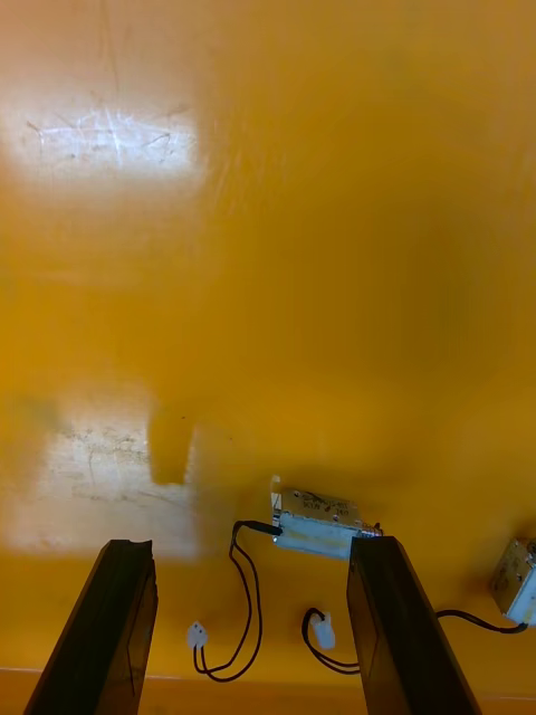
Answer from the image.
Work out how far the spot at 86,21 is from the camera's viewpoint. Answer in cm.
8.0 centimeters

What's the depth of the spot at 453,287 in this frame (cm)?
9.6 centimeters

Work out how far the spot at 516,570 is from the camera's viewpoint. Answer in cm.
11.8 centimeters

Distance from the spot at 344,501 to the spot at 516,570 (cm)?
5.2 centimeters

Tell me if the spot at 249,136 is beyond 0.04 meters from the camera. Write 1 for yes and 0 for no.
1

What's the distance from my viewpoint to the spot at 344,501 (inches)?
4.6 inches

